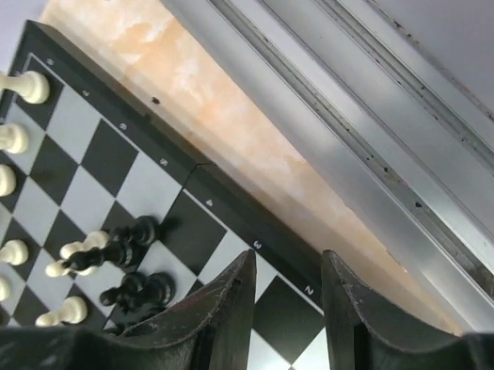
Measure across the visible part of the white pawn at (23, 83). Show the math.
True size ~ 1.4 cm
Opposite edges: (23, 72), (23, 99)
Size in pixels = 99 - 72 = 27 px
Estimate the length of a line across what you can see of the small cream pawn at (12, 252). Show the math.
True size ~ 1.5 cm
Opposite edges: (12, 240), (12, 265)
Size in pixels = 265 - 240 = 25 px
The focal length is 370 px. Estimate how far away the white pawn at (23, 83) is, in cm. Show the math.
Depth = focal length * true size / size in pixels = 370 * 1.4 / 27 = 19.2 cm
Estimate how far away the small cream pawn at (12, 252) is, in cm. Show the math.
Depth = focal length * true size / size in pixels = 370 * 1.5 / 25 = 22.2 cm
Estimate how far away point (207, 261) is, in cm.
18.2
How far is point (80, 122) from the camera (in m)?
0.20
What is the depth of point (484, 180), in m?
0.19
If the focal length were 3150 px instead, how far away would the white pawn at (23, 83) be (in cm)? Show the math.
Depth = focal length * true size / size in pixels = 3150 * 1.4 / 27 = 163.3 cm
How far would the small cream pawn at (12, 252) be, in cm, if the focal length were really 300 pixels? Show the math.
Depth = focal length * true size / size in pixels = 300 * 1.5 / 25 = 18.0 cm
